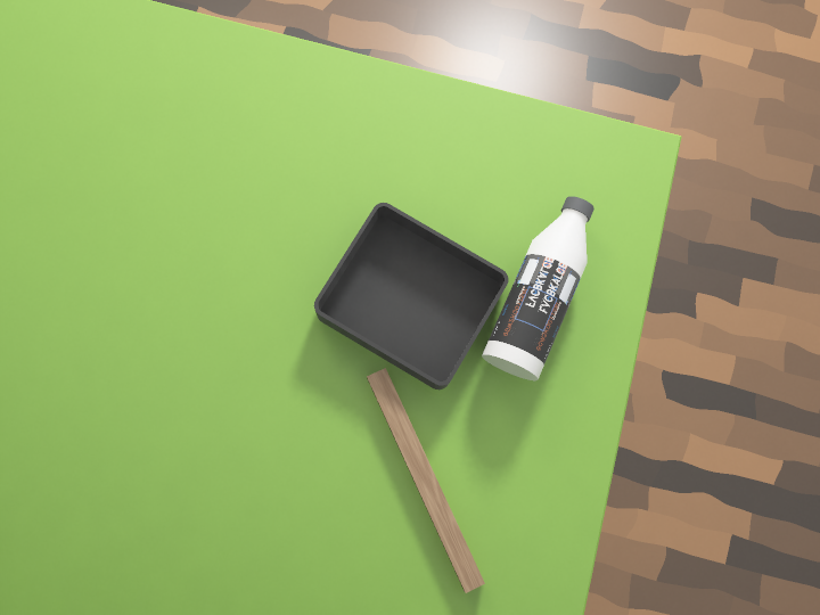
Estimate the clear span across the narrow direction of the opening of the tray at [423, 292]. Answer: 122 mm.
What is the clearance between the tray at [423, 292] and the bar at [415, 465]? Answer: 9 mm.
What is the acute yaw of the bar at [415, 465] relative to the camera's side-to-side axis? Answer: 65 degrees.
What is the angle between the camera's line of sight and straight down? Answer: 12 degrees.
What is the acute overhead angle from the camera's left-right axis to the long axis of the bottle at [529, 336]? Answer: 66 degrees.
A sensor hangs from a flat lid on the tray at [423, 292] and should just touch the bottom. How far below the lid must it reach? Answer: 34 mm.
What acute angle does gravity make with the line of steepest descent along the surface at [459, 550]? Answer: 90 degrees.
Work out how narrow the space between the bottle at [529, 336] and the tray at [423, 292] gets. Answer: 5 mm.
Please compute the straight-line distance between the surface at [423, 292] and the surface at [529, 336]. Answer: 123 mm.
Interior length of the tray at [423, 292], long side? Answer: 143 mm.
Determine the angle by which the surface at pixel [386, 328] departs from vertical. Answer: 90 degrees.
